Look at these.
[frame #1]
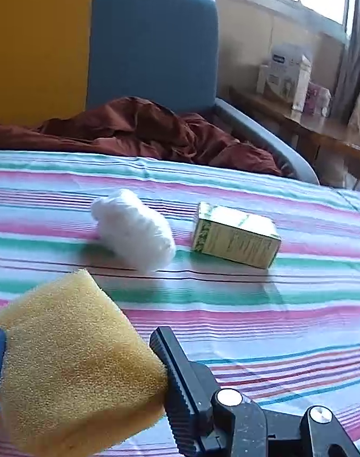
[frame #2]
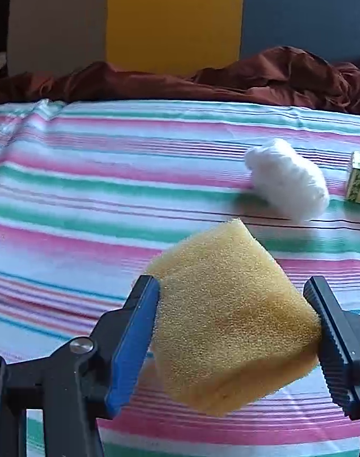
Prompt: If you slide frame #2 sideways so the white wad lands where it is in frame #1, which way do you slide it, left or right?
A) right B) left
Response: B) left

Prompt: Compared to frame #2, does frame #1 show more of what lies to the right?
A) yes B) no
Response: A) yes

